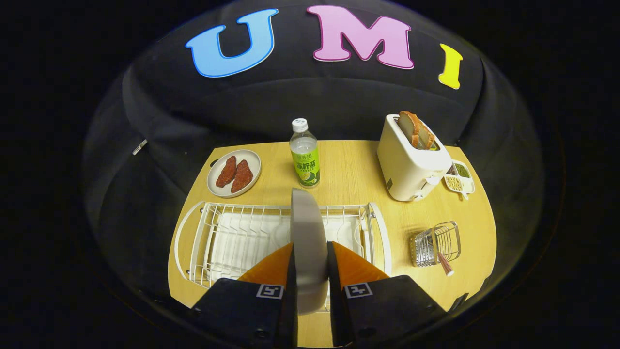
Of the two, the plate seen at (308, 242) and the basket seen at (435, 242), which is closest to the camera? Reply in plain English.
For the plate seen at (308, 242) versus the basket seen at (435, 242), closer to the camera is the plate.
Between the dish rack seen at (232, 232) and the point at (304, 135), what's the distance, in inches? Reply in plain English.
The distance separating the dish rack seen at (232, 232) and the point at (304, 135) is roughly 12.6 in.
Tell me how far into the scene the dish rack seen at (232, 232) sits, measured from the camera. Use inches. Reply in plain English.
The distance from the camera to the dish rack seen at (232, 232) is 13.7 in.
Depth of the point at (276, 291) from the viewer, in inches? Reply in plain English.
The camera sees the point at (276, 291) at a depth of 2.5 in.
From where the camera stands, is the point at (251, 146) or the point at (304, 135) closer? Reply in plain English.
The nearer to the camera, of the point at (251, 146) and the point at (304, 135), is the point at (304, 135).
